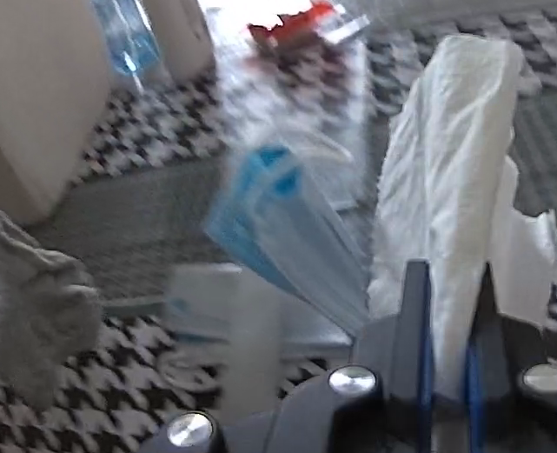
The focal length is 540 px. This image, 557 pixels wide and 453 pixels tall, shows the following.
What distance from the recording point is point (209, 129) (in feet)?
1.216

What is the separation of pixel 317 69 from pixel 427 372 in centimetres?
33.5

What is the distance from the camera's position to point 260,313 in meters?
0.227

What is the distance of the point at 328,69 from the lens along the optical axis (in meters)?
0.380

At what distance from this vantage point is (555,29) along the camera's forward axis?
33.6cm

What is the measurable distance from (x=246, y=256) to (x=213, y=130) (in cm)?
21.4

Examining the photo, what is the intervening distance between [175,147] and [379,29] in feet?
0.620

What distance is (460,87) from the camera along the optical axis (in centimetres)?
13.6

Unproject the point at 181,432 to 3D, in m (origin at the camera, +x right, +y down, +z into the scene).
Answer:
(-0.016, 0.031, 0.077)

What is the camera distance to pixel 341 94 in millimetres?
351

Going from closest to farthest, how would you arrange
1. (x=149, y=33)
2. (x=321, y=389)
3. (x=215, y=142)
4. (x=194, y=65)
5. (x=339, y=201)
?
1. (x=321, y=389)
2. (x=339, y=201)
3. (x=215, y=142)
4. (x=194, y=65)
5. (x=149, y=33)

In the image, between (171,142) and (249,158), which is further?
(171,142)

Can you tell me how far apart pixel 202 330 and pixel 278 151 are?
104 millimetres

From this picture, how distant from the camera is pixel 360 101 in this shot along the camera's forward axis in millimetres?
339

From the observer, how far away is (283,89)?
14.94 inches

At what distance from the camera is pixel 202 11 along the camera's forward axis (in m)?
0.421

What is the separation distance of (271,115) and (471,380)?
0.978ft

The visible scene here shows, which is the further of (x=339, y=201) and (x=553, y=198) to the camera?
(x=339, y=201)

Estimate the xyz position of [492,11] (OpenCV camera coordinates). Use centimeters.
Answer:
(16.7, -17.3, 37.8)

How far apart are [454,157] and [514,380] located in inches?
2.40

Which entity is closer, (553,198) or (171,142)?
(553,198)

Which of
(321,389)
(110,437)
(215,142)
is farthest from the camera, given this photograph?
(215,142)

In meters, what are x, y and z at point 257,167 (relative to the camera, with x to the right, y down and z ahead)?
(-0.007, -0.018, 0.169)
